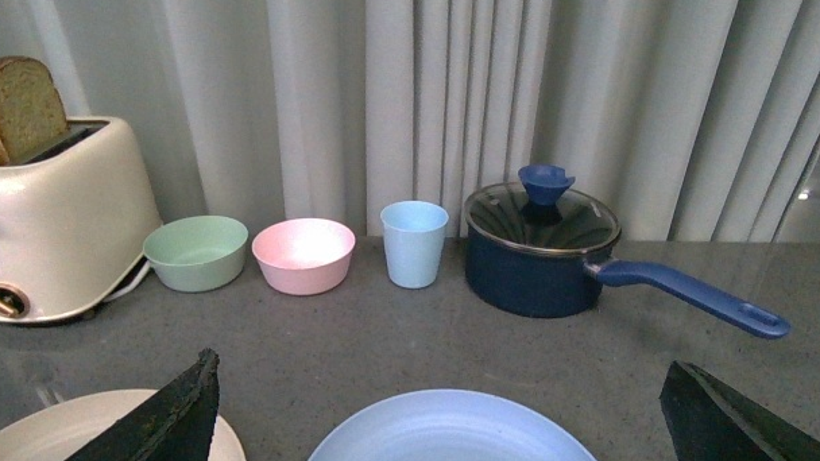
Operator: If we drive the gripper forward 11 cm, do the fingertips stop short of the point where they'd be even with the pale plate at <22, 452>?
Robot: yes
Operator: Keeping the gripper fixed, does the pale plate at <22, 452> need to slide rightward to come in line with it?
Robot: yes
